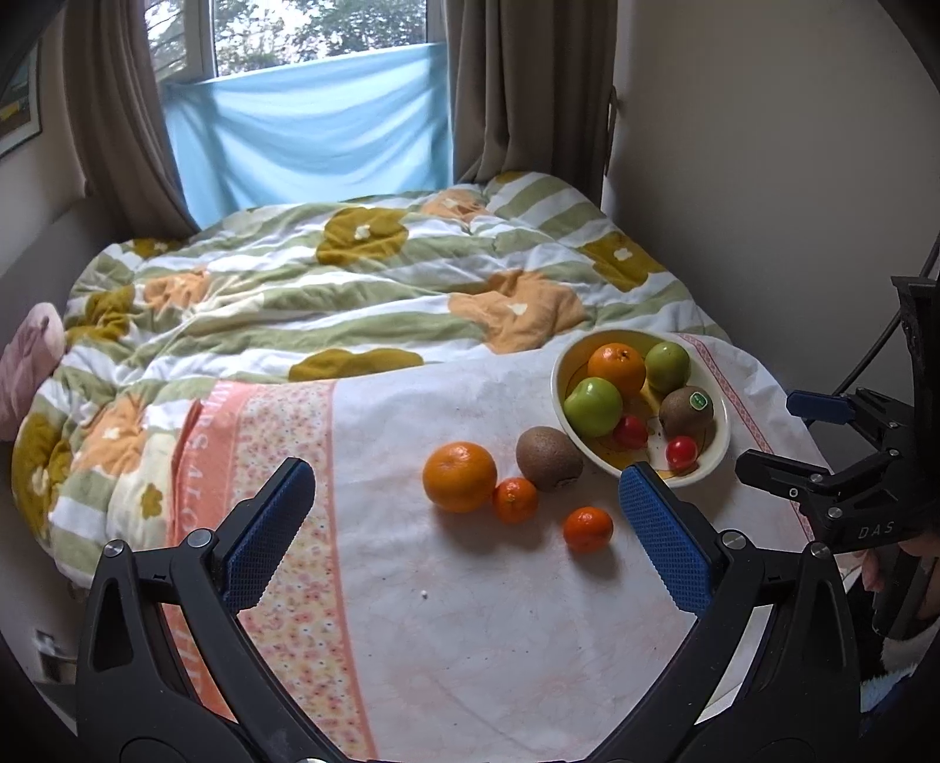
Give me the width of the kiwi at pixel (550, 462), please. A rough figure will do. about 2 inches
